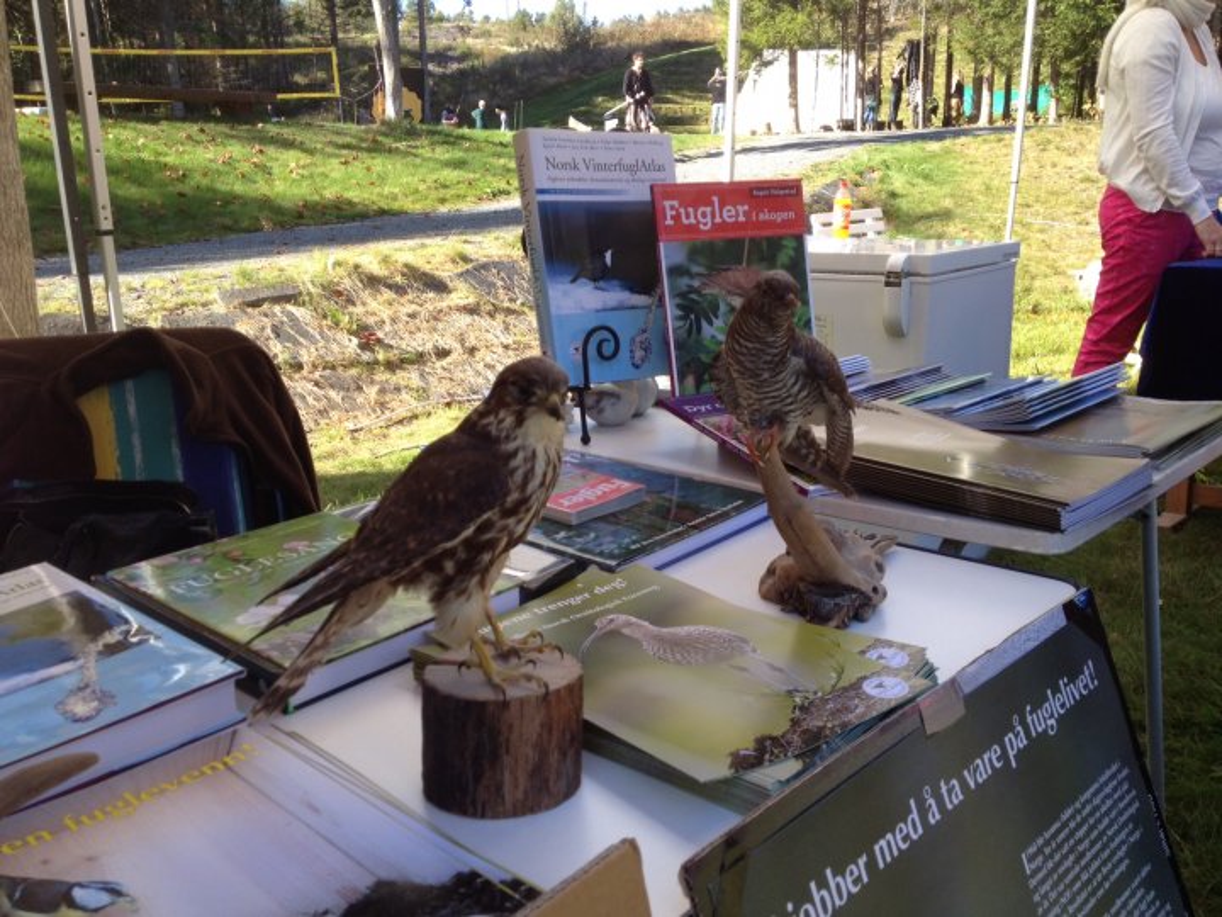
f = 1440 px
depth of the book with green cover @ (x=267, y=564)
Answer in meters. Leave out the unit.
0.988
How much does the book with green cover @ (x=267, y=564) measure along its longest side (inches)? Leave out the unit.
10.7
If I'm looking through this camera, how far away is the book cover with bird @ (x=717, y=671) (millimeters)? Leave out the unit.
878
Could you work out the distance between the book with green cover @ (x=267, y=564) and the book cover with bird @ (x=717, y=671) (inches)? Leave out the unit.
12.8
